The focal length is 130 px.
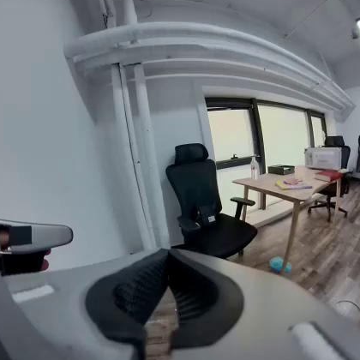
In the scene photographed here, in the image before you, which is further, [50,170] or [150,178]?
[150,178]

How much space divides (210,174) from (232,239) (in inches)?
25.58

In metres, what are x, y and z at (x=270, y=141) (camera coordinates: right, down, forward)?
(1.461, -0.620, 1.856)

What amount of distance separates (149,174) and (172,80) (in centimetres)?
102.8

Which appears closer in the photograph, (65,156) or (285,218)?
(65,156)

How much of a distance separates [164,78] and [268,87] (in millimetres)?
1390

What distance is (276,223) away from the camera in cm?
163.1

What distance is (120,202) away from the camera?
121.7 cm

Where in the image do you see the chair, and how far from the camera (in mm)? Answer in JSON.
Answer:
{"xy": [210, 207], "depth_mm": 1190}

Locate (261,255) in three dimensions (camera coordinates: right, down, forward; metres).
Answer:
(0.885, 0.791, 1.143)

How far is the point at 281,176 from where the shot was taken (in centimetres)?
119.3

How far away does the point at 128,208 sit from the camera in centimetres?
124.8

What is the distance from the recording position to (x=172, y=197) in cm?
131.2

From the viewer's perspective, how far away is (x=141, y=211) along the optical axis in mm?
1062

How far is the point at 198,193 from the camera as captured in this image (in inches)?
47.71

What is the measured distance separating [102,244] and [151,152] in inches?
33.05

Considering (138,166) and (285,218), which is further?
(285,218)

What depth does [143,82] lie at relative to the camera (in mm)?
944
